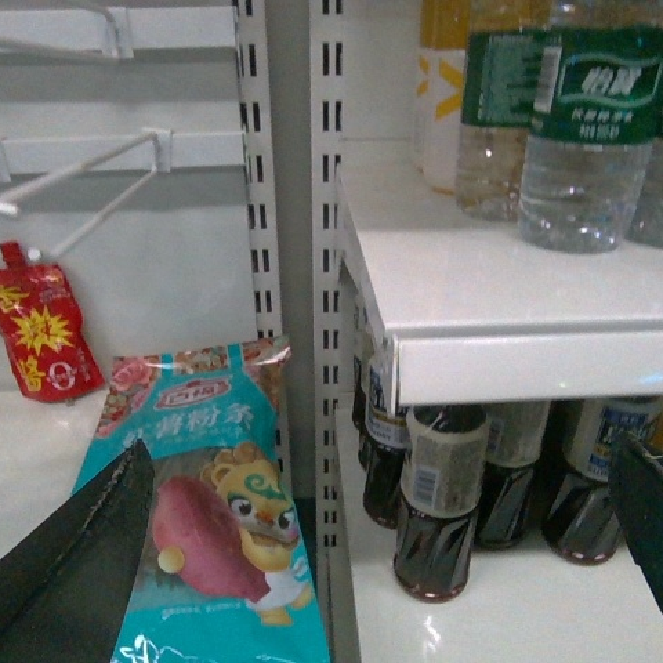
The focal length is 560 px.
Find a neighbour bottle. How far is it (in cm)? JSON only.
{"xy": [601, 79], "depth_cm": 27.9}
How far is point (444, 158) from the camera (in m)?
0.431
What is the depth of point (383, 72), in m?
0.509
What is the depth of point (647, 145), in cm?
30.0
